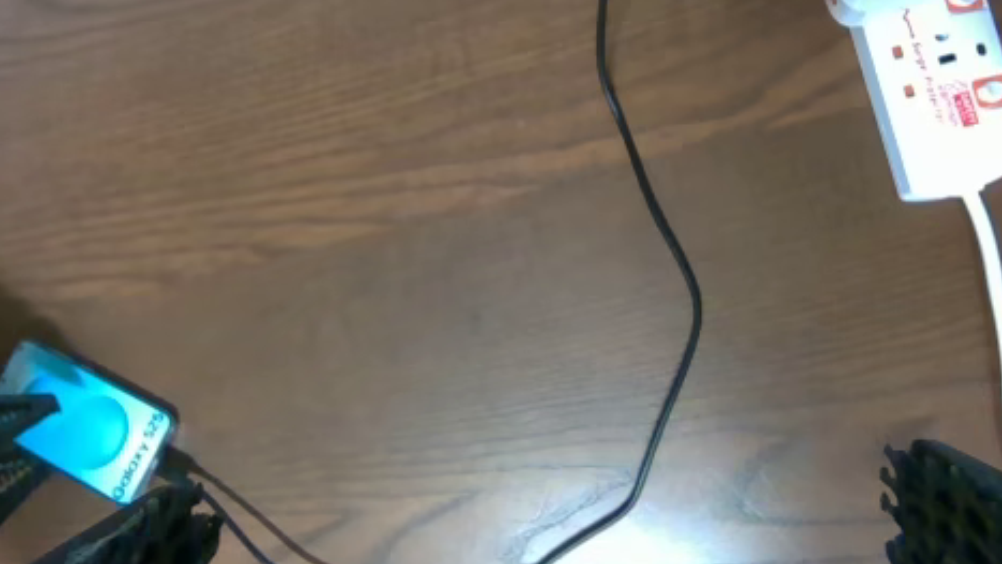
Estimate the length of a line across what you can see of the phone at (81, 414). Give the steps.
True size ≈ 7.9 cm
Endpoints: (54, 466), (104, 372)
Apparent size = √((104 − 54)² + (466 − 372)²) = 106 px
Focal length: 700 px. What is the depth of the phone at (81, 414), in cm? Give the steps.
Distance = focal length × true size / apparent size = 700 × 7.9 / 106 = 52.2 cm
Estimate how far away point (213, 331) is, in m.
0.496
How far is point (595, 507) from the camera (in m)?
0.430
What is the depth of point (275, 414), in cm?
48.2
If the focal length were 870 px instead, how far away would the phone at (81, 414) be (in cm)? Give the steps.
Distance = focal length × true size / apparent size = 870 × 7.9 / 106 = 64.8 cm
